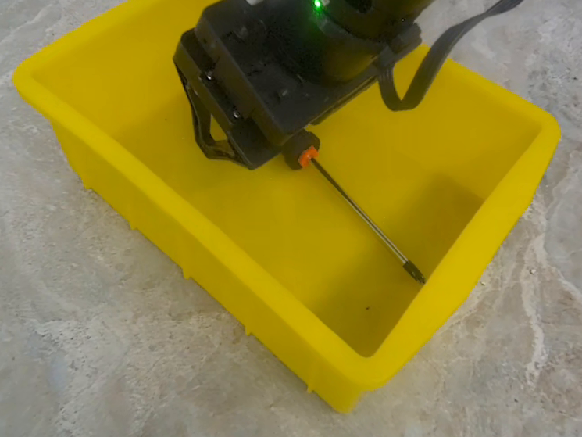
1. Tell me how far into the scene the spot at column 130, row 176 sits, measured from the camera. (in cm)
24.5 centimeters.
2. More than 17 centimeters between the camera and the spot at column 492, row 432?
Yes.
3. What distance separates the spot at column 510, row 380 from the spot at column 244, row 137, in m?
0.183 meters.
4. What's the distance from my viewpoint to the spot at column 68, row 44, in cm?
29.3 centimeters.
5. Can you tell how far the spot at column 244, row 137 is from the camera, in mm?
254 millimeters.
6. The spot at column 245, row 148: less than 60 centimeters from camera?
Yes.
